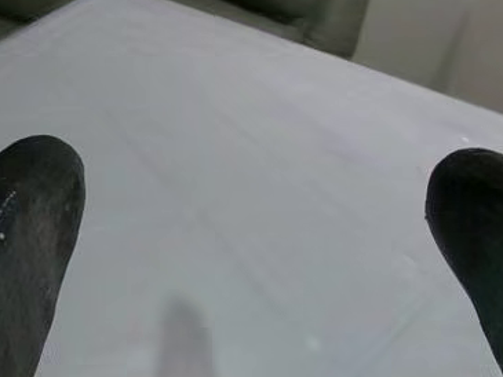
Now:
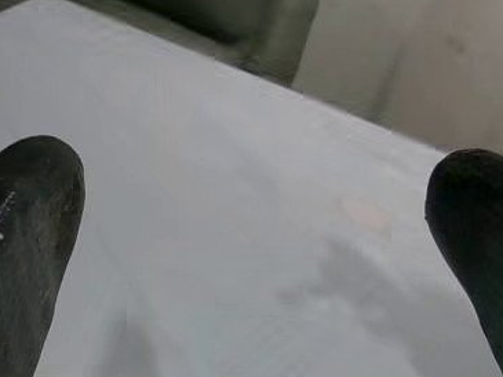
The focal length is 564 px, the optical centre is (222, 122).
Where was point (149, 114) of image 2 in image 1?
[219, 96]
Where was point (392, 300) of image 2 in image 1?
hidden
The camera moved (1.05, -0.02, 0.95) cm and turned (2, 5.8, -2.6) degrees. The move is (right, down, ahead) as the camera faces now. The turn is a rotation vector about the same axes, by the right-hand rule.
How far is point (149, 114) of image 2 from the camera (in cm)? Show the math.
Match in image 1: (219, 96)
Lens distortion: small
With the camera's turn undone = (219, 96) rotated by (-2, -5.8, 2.6) degrees = (162, 114)
Disparity in x = 162 − 149 = 13 px
Pixels from centre = 162 − 222 = -60 px
Depth = (focal length × move right − pixels from centre × move ahead) ÷ disparity = (564 × 1.05 − (-60) × 0.95) ÷ 13 = (592.2 − (-57)) ÷ 13 = 649.2 ÷ 13 = 49.9 cm
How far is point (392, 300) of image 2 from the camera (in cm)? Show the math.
Match in image 1: hidden, so can't triangulate
Depth by eye ≈ 35.8 cm
